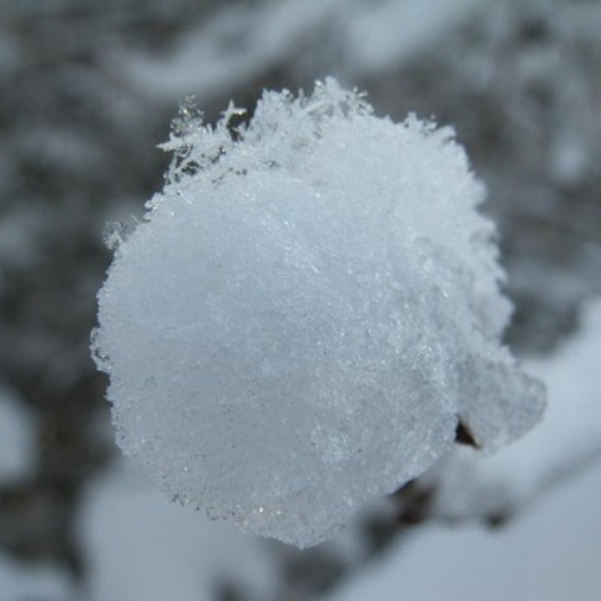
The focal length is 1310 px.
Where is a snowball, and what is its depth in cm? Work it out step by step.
Position in the image: (308, 313)
Edge pixels: (221, 515), (389, 122)
Size in pixels = √((389 - 221)² + (515 - 122)²) = 427 px
Physical size ≈ 3.4 cm
Distance from the camera = focal length · physical size / size in pixels = 1310 · 3.4 / 427 = 10.4 cm
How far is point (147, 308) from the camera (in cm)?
10.0
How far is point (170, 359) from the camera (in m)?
0.099
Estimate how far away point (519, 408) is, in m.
0.129
